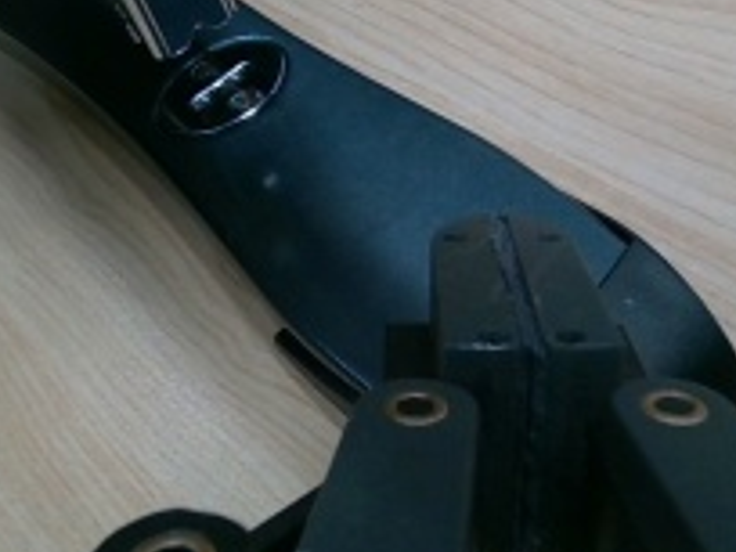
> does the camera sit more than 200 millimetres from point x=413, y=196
no
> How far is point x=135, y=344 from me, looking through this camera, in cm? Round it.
Roughly 15 centimetres.
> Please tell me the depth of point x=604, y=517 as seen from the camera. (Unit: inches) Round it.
It's 3 inches away.
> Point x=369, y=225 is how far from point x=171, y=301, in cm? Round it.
Straight line: 4 centimetres.
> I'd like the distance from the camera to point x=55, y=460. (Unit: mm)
Roughly 136 millimetres from the viewpoint.
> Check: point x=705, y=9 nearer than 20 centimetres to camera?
yes
